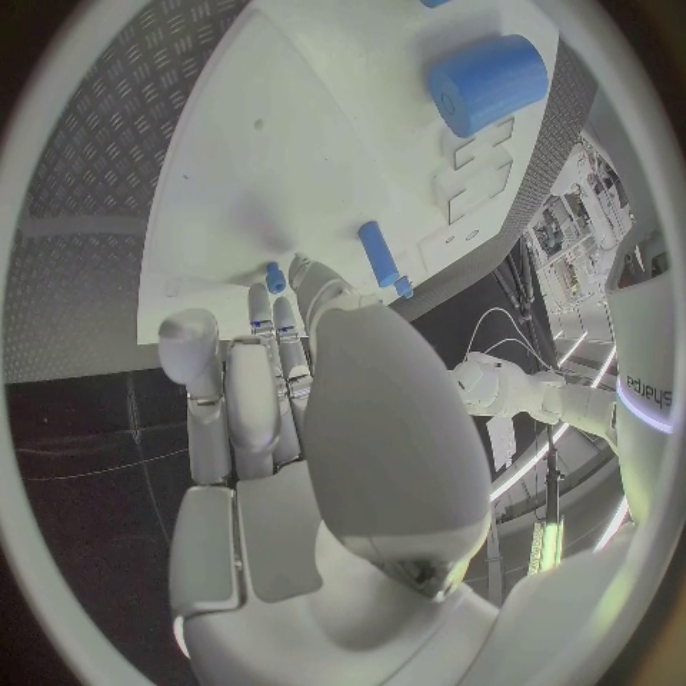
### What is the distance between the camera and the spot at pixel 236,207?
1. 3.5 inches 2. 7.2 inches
1

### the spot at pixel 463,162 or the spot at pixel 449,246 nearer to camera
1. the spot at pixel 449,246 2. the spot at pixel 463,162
2

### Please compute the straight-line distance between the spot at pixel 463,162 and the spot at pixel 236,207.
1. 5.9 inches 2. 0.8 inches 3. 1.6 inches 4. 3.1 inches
1

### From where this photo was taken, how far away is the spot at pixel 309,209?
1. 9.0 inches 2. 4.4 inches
2

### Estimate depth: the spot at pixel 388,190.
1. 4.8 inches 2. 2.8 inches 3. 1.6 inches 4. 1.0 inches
1

